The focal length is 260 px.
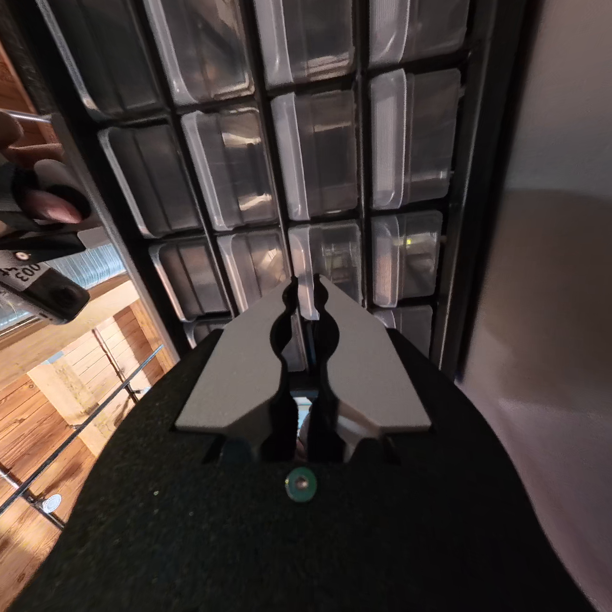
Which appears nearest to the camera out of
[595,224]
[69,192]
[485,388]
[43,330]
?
[595,224]

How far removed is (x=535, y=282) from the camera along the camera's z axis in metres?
0.11

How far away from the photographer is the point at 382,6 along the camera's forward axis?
3.85 inches

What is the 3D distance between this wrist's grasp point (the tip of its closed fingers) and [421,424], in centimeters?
10.3

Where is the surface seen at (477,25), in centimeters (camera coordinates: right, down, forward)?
(6.7, -10.9, 10.0)

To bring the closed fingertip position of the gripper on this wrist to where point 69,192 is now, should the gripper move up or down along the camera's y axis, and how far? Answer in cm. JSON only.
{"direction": "up", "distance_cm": 6.5}

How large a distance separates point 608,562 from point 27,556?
12.206 ft

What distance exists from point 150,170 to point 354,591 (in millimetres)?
178

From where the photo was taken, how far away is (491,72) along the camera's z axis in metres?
0.10

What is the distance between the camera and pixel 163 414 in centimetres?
6.6

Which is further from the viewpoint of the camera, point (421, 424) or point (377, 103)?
point (377, 103)

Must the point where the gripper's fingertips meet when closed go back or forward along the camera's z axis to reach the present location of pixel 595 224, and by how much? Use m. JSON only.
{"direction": "back", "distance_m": 0.072}

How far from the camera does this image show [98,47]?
4.50 inches

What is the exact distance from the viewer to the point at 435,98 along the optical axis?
0.376 feet

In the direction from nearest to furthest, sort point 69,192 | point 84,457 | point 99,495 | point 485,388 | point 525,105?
point 99,495
point 525,105
point 485,388
point 69,192
point 84,457

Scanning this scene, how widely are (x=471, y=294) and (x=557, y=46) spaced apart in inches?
4.34

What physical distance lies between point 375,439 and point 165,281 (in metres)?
0.16

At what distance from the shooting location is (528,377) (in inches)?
4.56

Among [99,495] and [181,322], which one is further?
[181,322]

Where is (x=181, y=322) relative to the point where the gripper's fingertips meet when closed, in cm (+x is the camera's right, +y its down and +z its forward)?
(-9.1, 2.7, 3.4)

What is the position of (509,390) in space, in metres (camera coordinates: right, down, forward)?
(0.103, 0.043, 0.130)

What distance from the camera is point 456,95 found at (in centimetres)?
11.5

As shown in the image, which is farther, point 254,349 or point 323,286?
point 323,286

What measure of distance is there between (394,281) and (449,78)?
93 mm

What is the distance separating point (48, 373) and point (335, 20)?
3.09 meters

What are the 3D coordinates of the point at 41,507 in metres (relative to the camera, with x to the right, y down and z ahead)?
(-2.196, 1.679, 2.135)

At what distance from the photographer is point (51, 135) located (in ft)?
8.07
